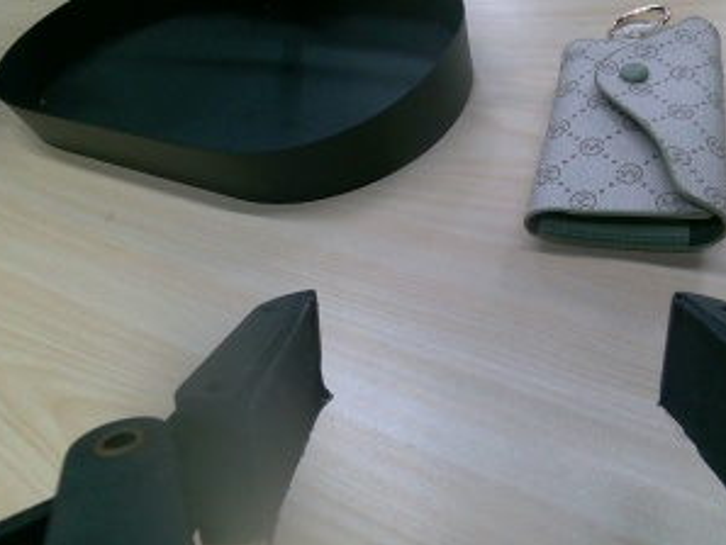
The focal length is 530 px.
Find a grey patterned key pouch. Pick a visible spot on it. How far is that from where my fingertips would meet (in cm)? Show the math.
Where the fingertips would meet: at (486, 322), depth ≈ 11.2 cm
Grey patterned key pouch: at (629, 190), depth ≈ 17.4 cm
Ahead = object depth - fingertip depth = 17.4 - 11.2 = 6.2 cm
Right of the fingertips ≈ 5.2 cm
Down from the fingertips ≈ -4.0 cm
Total distance = sqrt(ahead^2 + right^2 + down^2) = sqrt(6.2^2 + 5.2^2 + (-4.0)^2) = 9.0 cm
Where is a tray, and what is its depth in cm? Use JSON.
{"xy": [269, 103], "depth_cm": 27.9}
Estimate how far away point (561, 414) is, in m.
0.156
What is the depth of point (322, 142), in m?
0.208
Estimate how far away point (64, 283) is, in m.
0.230
